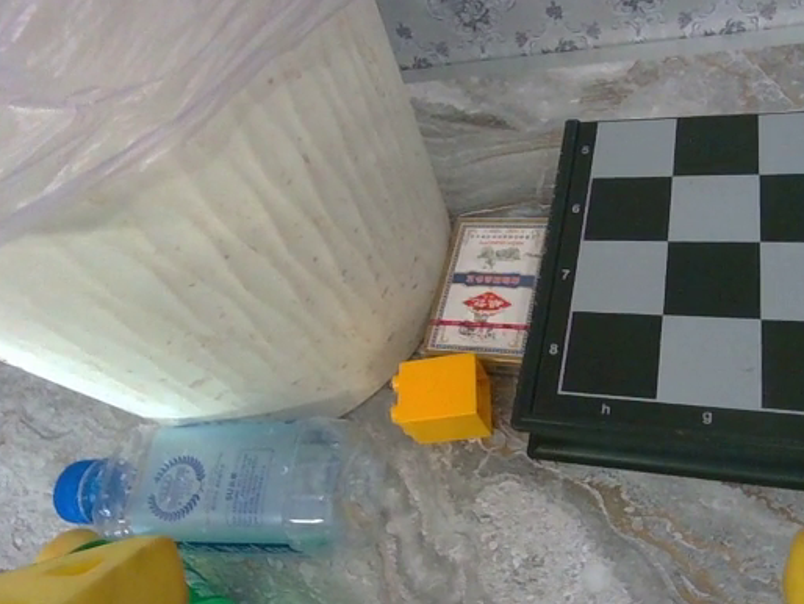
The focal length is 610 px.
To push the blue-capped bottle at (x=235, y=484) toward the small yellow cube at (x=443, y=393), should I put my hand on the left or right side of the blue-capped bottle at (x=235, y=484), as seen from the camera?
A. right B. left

B. left

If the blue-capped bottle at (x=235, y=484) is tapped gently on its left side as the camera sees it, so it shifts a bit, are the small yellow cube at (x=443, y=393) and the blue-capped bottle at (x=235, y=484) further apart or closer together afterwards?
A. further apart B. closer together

B. closer together

